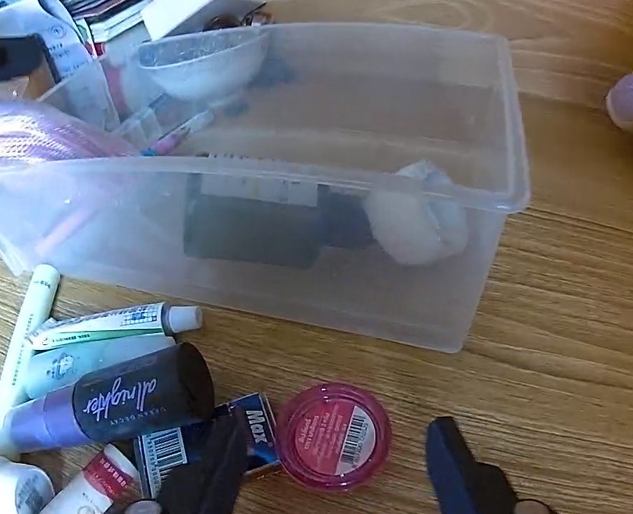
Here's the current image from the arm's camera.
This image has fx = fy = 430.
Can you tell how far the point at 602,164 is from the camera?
23.3 cm
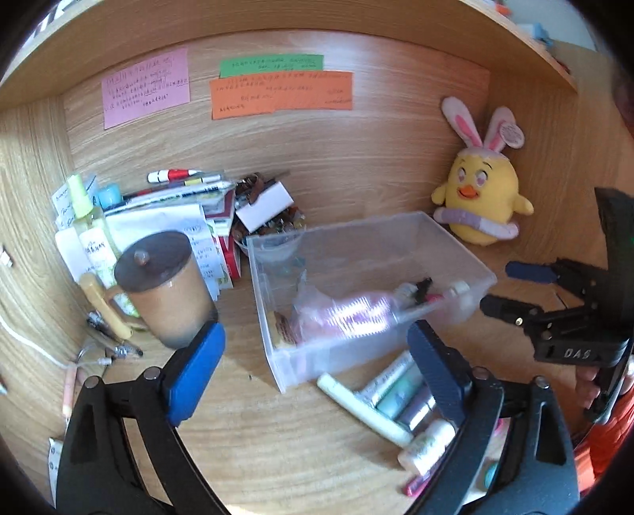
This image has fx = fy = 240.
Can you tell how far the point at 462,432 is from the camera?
4.3 cm
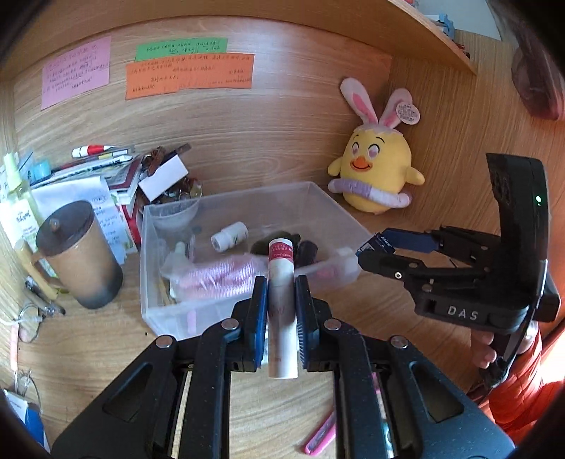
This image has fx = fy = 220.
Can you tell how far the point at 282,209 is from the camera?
35.0 cm
